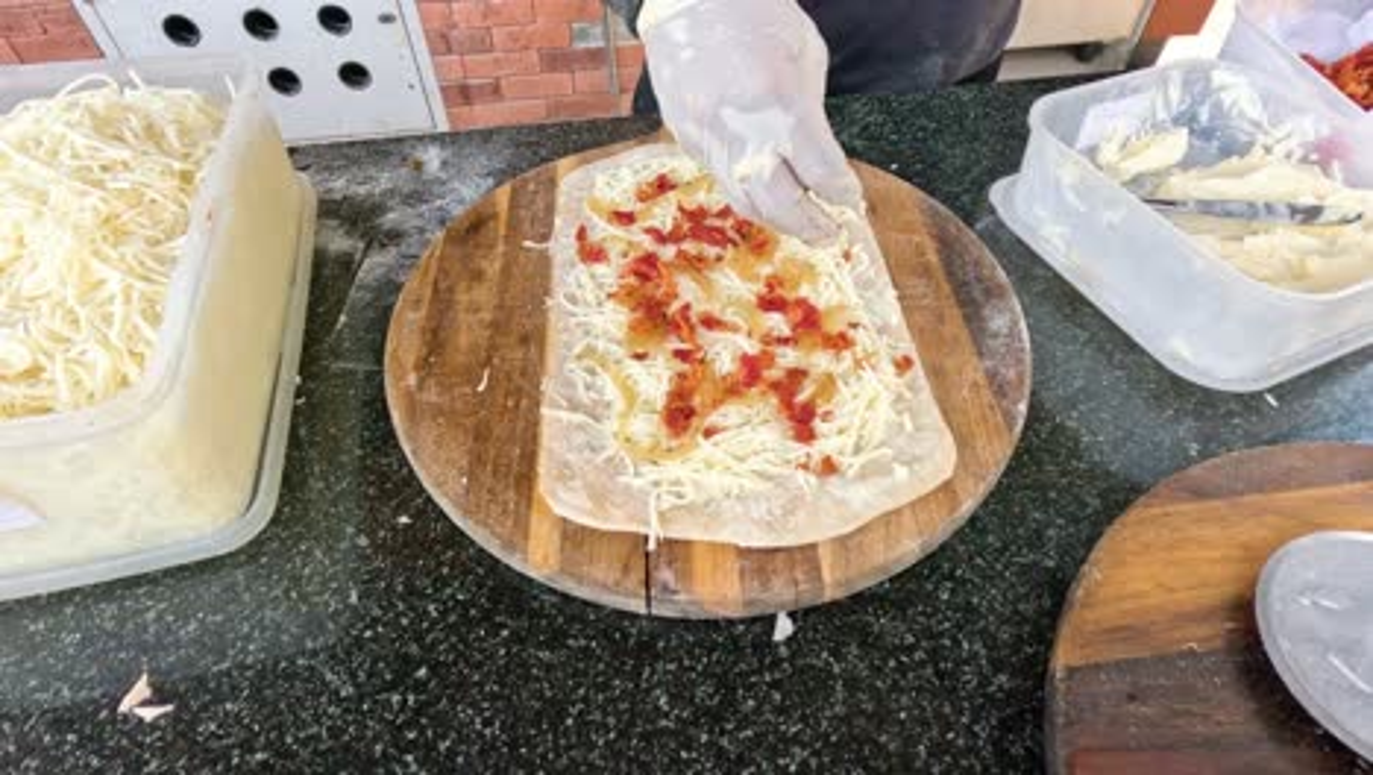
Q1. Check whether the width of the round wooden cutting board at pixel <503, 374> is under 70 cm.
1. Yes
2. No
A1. 1. Yes

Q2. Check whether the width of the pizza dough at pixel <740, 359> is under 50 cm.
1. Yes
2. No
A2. 1. Yes

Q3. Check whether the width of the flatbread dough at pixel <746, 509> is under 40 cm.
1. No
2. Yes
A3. 2. Yes

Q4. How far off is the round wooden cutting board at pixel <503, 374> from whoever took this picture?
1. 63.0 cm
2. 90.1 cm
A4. 1. 63.0 cm

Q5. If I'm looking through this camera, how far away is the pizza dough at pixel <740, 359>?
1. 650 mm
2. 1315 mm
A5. 1. 650 mm

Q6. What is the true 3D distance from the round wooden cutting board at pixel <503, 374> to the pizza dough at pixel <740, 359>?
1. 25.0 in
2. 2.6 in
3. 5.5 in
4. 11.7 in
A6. 3. 5.5 in

